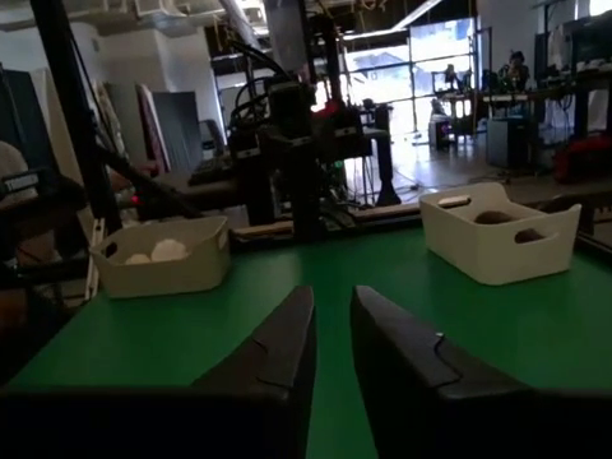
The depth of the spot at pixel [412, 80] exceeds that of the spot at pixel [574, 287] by 4.1 metres.
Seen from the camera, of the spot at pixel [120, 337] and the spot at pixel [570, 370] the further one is the spot at pixel [120, 337].
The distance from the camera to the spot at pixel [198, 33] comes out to 4.4 metres.
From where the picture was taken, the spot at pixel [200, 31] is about 4.4 metres away.
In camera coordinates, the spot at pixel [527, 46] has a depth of 4.7 metres.
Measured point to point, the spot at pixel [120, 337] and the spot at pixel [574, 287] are 0.5 metres apart.
